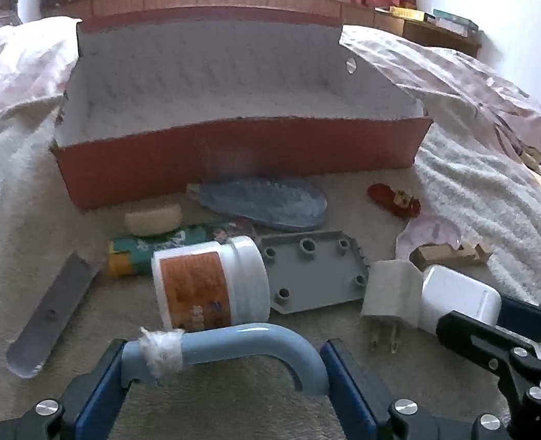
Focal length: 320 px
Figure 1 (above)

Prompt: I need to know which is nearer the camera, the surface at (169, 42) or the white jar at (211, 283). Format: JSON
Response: {"answer": "white jar at (211, 283)"}

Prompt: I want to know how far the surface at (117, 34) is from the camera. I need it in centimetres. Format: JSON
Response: {"answer_cm": 23}

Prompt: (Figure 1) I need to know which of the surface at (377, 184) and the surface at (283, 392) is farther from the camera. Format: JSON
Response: {"answer": "surface at (377, 184)"}

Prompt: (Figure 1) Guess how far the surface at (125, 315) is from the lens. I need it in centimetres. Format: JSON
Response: {"answer_cm": 13}

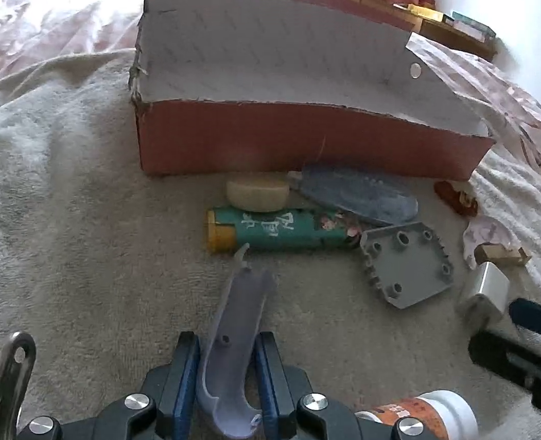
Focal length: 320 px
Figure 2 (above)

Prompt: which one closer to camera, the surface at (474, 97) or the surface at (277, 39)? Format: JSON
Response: {"answer": "surface at (277, 39)"}

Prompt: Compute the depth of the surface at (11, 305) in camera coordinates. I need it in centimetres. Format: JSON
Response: {"answer_cm": 10}

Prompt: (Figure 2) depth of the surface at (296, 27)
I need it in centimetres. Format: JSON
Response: {"answer_cm": 27}

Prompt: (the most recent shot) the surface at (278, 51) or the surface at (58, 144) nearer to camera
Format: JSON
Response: {"answer": "surface at (58, 144)"}

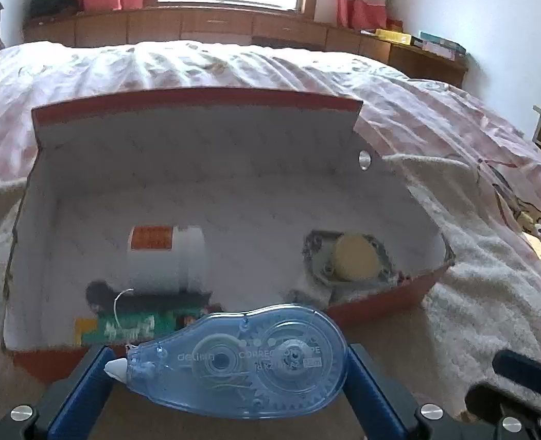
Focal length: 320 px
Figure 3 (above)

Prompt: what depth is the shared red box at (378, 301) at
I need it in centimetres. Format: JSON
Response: {"answer_cm": 17}

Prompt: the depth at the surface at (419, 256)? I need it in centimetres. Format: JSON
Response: {"answer_cm": 23}

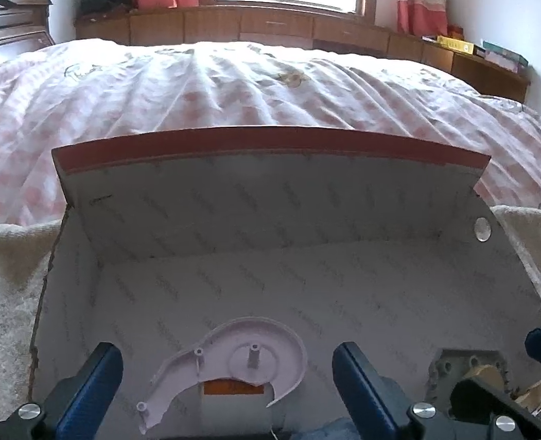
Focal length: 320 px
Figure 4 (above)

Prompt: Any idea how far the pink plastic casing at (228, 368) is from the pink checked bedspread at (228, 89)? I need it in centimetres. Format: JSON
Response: {"answer_cm": 35}

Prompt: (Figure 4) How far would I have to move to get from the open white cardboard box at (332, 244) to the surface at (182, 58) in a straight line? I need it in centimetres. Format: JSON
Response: {"answer_cm": 47}

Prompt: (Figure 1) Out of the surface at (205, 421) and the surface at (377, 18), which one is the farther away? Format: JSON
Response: {"answer": "surface at (377, 18)"}

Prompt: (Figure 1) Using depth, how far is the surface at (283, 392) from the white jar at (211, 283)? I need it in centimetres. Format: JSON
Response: {"answer_cm": 6}

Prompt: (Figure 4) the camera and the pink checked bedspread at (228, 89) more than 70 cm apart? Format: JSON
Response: {"answer": false}

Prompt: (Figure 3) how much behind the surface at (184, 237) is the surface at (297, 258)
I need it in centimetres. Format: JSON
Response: {"answer_cm": 6}

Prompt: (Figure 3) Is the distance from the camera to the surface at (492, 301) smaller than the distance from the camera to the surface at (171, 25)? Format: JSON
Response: {"answer": true}

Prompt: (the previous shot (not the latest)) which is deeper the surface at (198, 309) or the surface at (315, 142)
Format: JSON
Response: {"answer": "surface at (315, 142)"}

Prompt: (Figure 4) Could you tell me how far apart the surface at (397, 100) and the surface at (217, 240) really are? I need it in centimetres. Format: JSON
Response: {"answer_cm": 38}

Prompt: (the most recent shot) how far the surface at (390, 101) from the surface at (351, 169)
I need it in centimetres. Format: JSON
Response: {"answer_cm": 33}

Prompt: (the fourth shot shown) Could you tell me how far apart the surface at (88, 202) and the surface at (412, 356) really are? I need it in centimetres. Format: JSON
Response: {"answer_cm": 21}

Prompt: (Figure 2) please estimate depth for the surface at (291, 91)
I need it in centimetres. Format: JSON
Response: {"answer_cm": 26}

